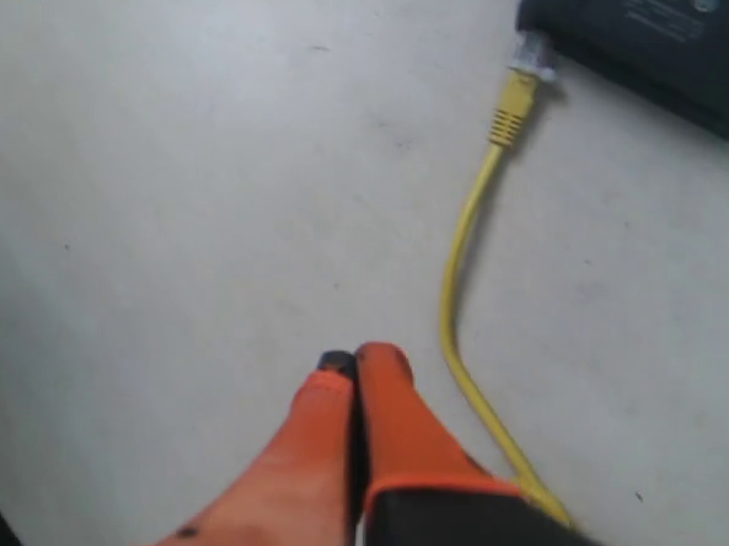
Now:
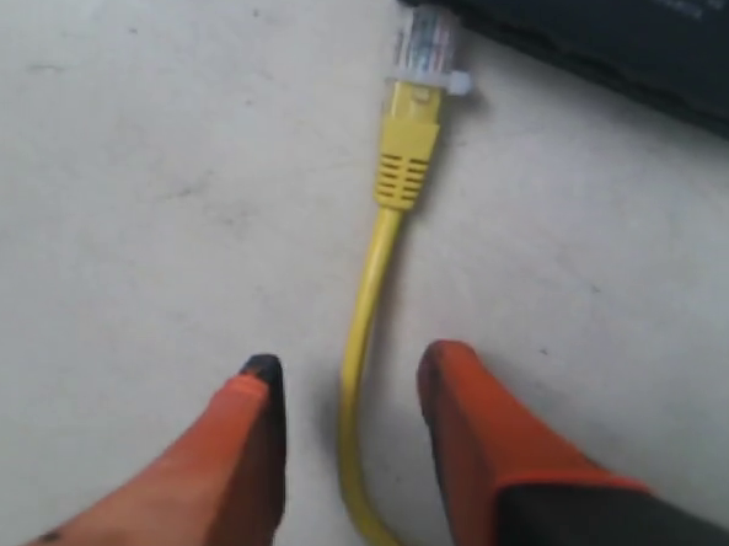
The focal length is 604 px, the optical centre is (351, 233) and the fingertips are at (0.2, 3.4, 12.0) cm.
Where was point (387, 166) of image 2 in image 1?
[499, 117]
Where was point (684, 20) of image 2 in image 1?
[676, 42]
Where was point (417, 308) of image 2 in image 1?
[505, 216]
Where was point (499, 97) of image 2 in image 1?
[574, 94]
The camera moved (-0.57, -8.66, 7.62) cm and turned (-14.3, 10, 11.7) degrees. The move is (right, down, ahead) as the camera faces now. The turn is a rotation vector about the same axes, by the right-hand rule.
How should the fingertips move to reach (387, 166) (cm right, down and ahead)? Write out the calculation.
Match in image 1: (499, 117)
Lens distortion: small
Corrected for the turn = (499, 117) rotated by (14.3, -10, -11.7) degrees = (355, -65)
Parallax in y = -65 - 166 = -231 px
Pixels from centre = -65 - 233 = -298 px
Depth = (focal length * move down - pixels from centre * move ahead) / parallax = (604 * (-8.66) - (-298) * 7.62) / (-231) = (-5230.64 - (-2270.76)) / (-231) = -2959.88 / (-231) = 12.8 cm
Right of the camera = (x - centre x) * depth / focal length = (387 - 351) * 12.8 / 604 = 0.8 cm
Down from the camera = (y - centre y) * depth / focal length = (166 - 233) * 12.8 / 604 = -1.4 cm
From the fingertips = (right, down, depth) - fingertips = (0.8, -1.4, 12.8) - (0.2, 3.4, 12.0) = (0.6, -4.8, 0.8) cm
Is that point where the fingertips would close? no
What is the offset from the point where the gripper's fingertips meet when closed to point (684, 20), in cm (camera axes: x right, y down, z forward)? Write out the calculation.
Match in image 1: (676, 42)
Lens distortion: small
Corrected for the turn = (676, 42) rotated by (14.3, -10, -11.7) degrees = (521, -177)
Parallax in y = -177 - 20 = -197 px
Pixels from centre = -177 - 233 = -410 px
Depth = (focal length * move down - pixels from centre * move ahead) / parallax = (604 * (-8.66) - (-410) * 7.62) / (-197) = (-5230.64 - (-3124.2)) / (-197) = -2106.44 / (-197) = 10.7 cm
Right of the camera = (x - centre x) * depth / focal length = (684 - 351) * 10.7 / 604 = 5.9 cm
Down from the camera = (y - centre y) * depth / focal length = (20 - 233) * 10.7 / 604 = -3.8 cm
From the fingertips = (right, down, depth) - fingertips = (5.9, -3.8, 10.7) - (0.2, 3.4, 12.0) = (5.7, -7.2, -1.3) cm
Is that point where the fingertips would close? no
